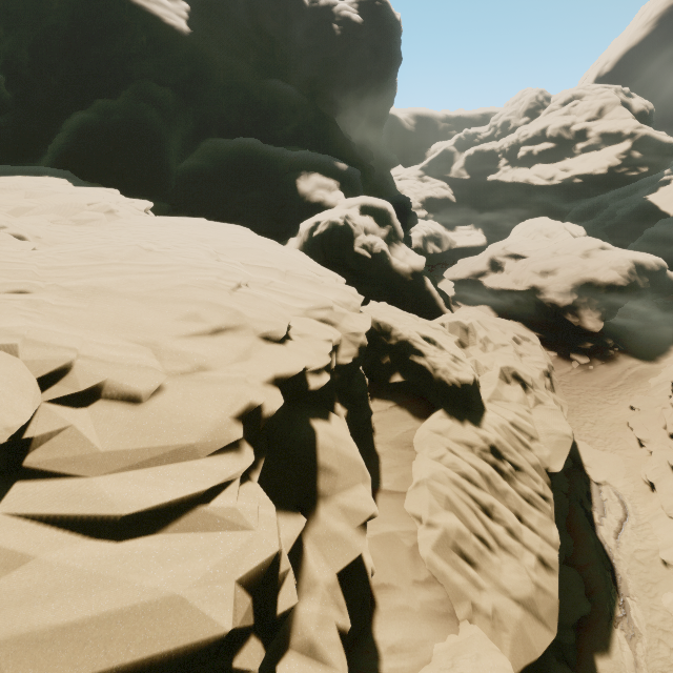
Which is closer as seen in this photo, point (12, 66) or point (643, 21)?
point (12, 66)

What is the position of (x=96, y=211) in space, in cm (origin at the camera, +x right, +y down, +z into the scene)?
(-1055, -547, 1478)

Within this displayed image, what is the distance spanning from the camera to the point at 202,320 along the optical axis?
7.27 m

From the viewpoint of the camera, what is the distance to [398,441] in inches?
467

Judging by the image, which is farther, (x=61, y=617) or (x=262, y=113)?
(x=262, y=113)

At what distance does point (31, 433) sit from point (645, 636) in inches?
696

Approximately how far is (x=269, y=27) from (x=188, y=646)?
51940 mm

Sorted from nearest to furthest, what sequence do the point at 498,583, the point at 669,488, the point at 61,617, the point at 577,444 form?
the point at 61,617 → the point at 498,583 → the point at 669,488 → the point at 577,444

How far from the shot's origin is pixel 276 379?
7.28 meters

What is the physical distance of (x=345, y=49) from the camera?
123ft

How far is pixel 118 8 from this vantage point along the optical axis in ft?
86.9

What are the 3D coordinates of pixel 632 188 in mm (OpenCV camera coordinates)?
(44424, -22173, 50500)

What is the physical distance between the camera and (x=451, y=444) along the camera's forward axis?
38.8 feet

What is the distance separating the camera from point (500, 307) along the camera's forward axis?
31.0 m

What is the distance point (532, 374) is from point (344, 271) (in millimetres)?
11556

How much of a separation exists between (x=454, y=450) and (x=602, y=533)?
320 inches

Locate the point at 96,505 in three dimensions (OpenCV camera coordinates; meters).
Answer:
(-3.04, 2.14, 4.26)

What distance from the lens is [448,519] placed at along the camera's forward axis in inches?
389

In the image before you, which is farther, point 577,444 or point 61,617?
point 577,444

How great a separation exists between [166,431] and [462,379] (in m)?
11.2

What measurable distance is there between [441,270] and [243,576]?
1916 inches

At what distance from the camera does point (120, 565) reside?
12.9ft

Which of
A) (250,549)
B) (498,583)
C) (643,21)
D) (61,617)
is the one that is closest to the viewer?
(61,617)
